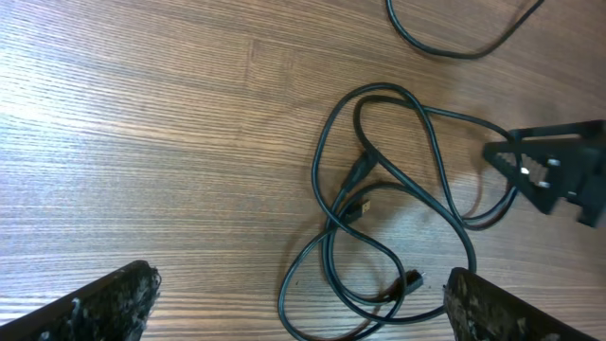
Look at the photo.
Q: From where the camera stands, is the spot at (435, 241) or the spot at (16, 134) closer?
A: The spot at (16, 134) is closest.
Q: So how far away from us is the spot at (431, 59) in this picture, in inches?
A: 12.8 inches.
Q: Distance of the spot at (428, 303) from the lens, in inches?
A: The depth is 13.4 inches.
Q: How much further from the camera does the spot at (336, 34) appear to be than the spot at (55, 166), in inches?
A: The gap is 2.6 inches.
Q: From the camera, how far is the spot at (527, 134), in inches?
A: It's 12.9 inches away.
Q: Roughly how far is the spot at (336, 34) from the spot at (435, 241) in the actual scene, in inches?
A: Looks like 9.5 inches.
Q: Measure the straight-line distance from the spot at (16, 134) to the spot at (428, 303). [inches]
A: Just about 15.8 inches.
